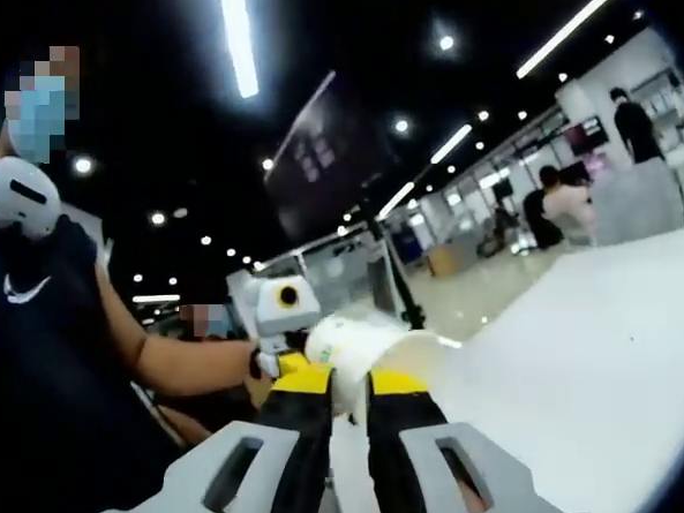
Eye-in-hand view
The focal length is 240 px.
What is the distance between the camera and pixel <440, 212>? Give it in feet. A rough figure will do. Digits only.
18
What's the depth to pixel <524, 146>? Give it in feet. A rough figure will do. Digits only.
13
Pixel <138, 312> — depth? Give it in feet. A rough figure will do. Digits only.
14
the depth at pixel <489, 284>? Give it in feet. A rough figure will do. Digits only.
12
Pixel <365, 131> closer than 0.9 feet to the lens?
nope
